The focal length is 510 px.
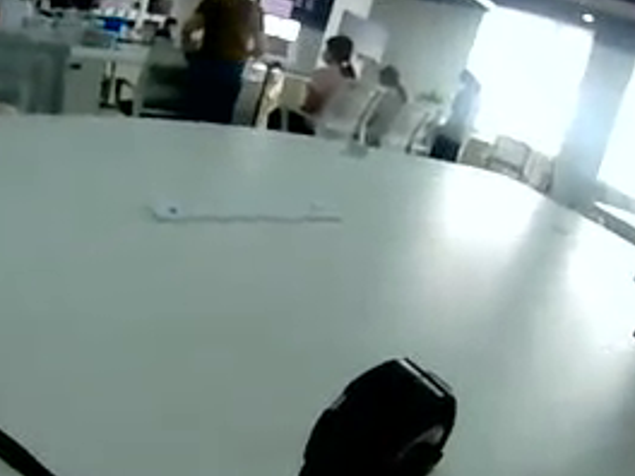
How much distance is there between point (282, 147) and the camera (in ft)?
3.847

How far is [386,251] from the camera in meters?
0.693

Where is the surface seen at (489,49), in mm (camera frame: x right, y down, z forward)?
(2083, -2334, 5669)

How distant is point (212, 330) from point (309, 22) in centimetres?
394.0

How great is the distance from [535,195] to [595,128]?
361.4 cm

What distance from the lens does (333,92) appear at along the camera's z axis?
10.857 ft

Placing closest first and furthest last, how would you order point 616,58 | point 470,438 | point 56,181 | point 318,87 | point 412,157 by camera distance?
point 470,438
point 56,181
point 412,157
point 318,87
point 616,58

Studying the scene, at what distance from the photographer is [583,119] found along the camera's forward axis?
4809 millimetres

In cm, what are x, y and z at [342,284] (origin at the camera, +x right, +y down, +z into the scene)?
(2.7, 5.0, 54.8)

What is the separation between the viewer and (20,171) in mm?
613

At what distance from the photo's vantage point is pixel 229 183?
79.1cm

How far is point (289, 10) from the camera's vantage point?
379.4cm

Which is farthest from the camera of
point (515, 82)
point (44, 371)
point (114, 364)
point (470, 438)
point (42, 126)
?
point (515, 82)

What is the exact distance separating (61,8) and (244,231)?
20.315 feet

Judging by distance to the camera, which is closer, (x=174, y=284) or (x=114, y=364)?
(x=114, y=364)

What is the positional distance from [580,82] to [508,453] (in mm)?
5543

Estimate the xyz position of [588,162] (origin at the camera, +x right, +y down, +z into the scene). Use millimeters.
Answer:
(2818, -870, 4775)

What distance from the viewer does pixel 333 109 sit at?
11.032 feet

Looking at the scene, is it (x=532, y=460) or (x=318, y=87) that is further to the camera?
(x=318, y=87)

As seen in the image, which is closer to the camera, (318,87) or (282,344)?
(282,344)

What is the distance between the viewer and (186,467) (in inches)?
9.99

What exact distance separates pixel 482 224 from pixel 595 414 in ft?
2.123

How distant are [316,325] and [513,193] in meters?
1.457
